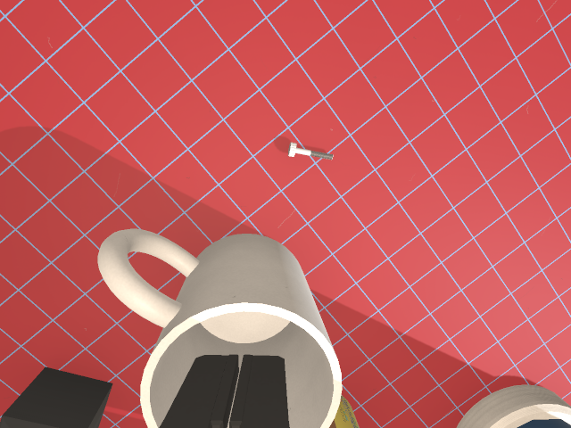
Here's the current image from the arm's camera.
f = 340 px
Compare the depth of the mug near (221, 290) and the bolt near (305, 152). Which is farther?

The bolt.

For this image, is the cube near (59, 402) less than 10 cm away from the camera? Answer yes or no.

No.

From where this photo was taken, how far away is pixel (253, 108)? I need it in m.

0.174 m.

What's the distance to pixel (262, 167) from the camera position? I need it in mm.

181 mm.

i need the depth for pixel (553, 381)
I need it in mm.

231 mm.

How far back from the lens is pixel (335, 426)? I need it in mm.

181 mm.

